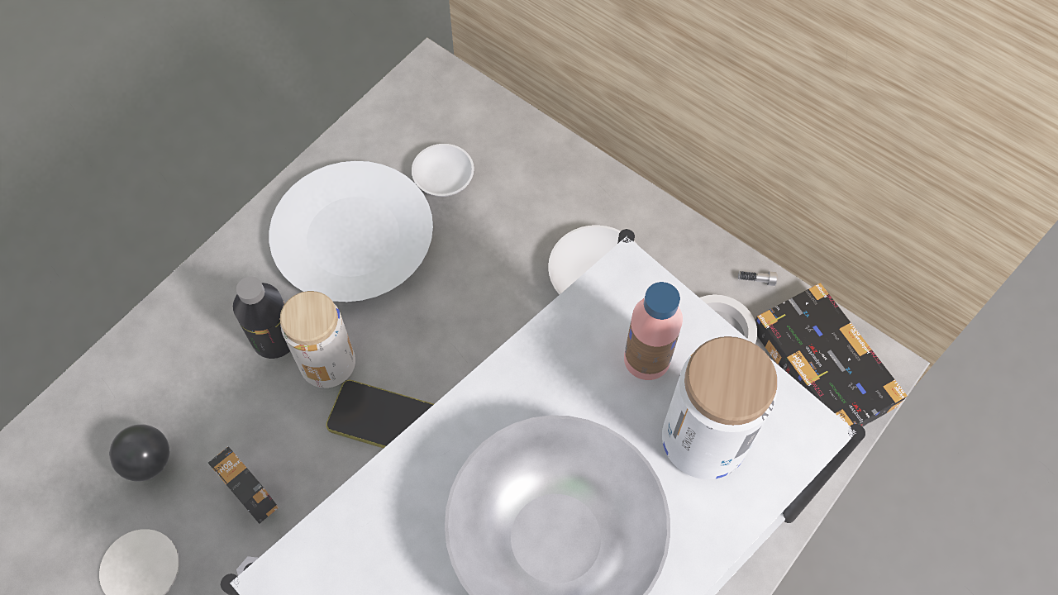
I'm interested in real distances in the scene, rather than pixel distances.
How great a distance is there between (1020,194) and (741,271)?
0.364 meters

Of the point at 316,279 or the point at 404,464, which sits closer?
the point at 404,464

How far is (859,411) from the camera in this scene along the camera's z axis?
1268mm

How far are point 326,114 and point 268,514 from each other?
59.76 inches

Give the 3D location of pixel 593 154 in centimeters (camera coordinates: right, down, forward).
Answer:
(9.1, -20.0, 148.0)

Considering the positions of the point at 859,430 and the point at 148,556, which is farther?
the point at 148,556

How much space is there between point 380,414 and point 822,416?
547 millimetres

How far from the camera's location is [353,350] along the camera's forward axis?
1322 millimetres

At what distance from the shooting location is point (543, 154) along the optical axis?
58.25 inches

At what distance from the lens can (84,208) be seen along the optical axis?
8.045ft

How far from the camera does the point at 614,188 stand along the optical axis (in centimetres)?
145.4

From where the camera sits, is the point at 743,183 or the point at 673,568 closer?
the point at 673,568

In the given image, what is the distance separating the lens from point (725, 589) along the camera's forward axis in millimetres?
1209

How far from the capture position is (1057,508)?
7.009 feet

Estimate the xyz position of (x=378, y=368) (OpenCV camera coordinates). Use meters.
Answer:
(-0.189, 0.089, 1.332)

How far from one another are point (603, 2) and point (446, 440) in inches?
25.49

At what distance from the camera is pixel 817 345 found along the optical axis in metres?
1.307

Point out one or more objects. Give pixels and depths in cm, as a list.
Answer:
- jar (719, 406): 83.8 cm
- phone (373, 413): 129.6 cm
